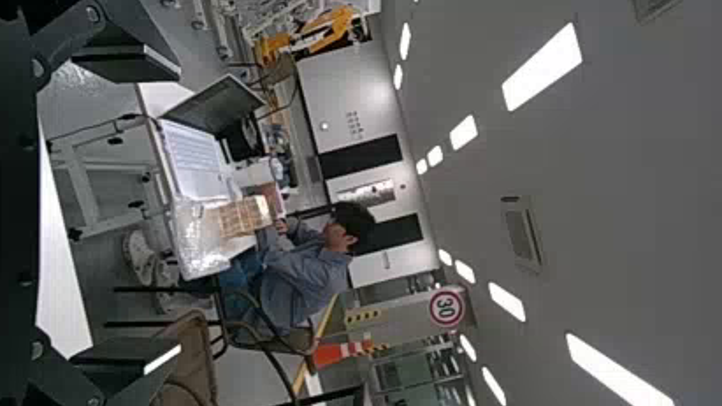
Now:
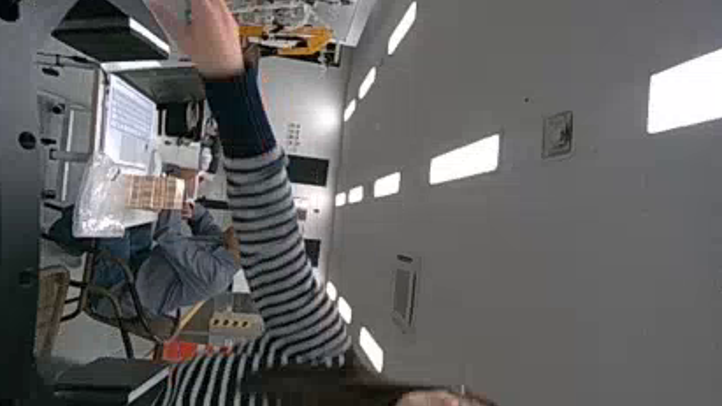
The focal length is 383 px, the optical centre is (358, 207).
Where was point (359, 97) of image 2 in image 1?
[402, 59]
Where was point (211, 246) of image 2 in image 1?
[315, 251]
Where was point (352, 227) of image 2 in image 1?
[442, 189]
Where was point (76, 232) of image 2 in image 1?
[186, 276]
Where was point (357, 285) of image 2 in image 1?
[470, 243]
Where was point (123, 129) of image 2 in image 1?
[191, 167]
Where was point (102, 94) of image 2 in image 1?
[159, 140]
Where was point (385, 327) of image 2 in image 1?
[514, 276]
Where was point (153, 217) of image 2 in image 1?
[253, 240]
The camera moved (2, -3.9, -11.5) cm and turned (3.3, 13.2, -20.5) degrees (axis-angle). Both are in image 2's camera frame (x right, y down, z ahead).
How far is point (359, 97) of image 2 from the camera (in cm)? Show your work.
In image 1: (402, 59)
Lens distortion: small
Without the rotation = (402, 59) rotated by (-3.3, -13.2, 20.5) degrees = (359, 94)
Parallax in y = 94 - 97 = -3 px, too small to triangulate
Depth ≈ 788.9 cm
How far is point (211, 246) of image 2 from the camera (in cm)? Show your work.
In image 1: (315, 251)
Lens distortion: small
Without the rotation = (315, 251) rotated by (-3.3, -13.2, 20.5) degrees = (205, 241)
Parallax in x = 205 - 211 = -6 px, too small to triangulate
Depth ≈ 181.1 cm
